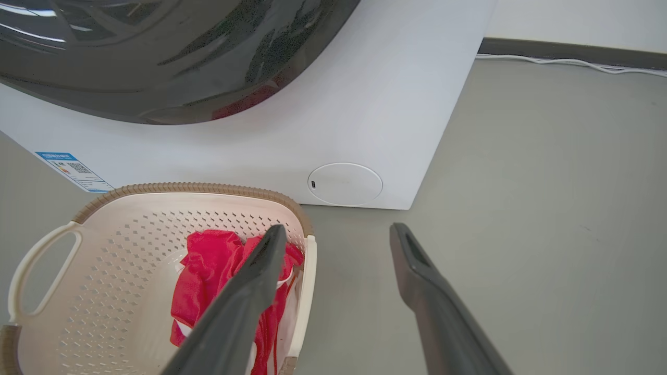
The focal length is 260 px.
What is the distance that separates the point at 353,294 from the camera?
1.326ft

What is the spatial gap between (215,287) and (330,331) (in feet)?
0.574

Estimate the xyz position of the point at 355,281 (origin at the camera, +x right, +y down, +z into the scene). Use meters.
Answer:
(0.035, 0.118, 0.414)

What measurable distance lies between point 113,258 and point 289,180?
0.923 feet

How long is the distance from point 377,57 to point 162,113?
24.0 cm

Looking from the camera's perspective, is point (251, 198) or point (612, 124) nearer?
point (251, 198)

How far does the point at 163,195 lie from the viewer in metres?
0.372

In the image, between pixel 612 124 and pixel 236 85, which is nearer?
pixel 236 85

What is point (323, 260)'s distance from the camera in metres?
0.435

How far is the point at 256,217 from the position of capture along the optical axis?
1.244 ft

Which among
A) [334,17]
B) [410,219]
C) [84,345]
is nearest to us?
[334,17]

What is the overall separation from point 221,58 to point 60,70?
0.182 metres

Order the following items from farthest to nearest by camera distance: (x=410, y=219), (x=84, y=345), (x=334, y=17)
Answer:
(x=410, y=219) > (x=84, y=345) > (x=334, y=17)

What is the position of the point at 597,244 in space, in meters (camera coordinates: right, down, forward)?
(0.478, 0.065, 0.445)

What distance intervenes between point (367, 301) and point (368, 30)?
1.149ft

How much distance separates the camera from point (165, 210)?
0.395 metres

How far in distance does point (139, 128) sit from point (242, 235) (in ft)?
0.670

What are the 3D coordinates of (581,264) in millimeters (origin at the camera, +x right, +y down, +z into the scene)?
(425, 97, 425)

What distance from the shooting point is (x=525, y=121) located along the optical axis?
620 mm

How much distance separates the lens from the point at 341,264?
430mm

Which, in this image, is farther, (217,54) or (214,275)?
(214,275)

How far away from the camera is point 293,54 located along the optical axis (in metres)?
0.223

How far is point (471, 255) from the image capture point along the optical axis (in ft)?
1.423
